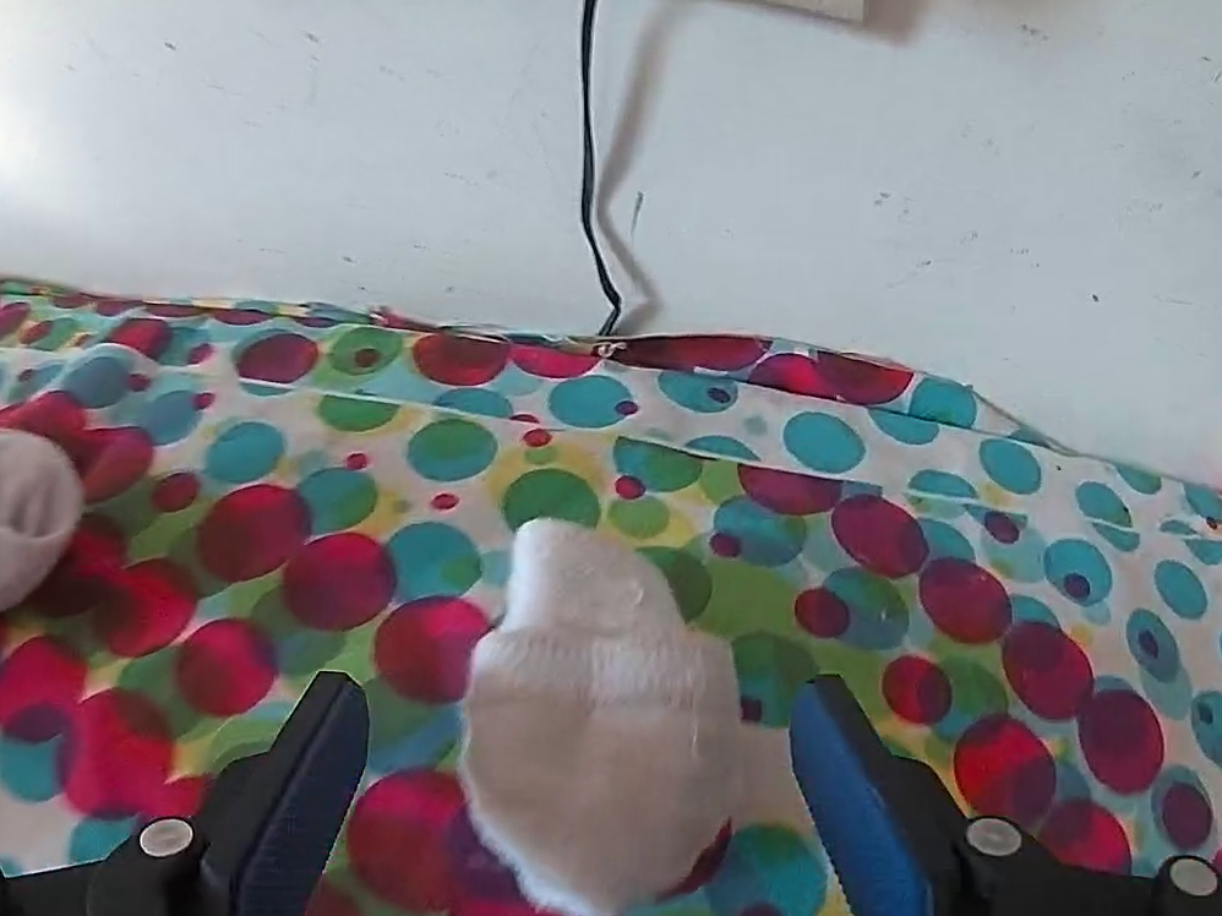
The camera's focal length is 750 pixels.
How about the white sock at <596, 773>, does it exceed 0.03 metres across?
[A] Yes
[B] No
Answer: [A] Yes
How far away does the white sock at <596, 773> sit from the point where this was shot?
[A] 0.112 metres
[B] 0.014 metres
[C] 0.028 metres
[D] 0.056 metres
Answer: [A] 0.112 metres
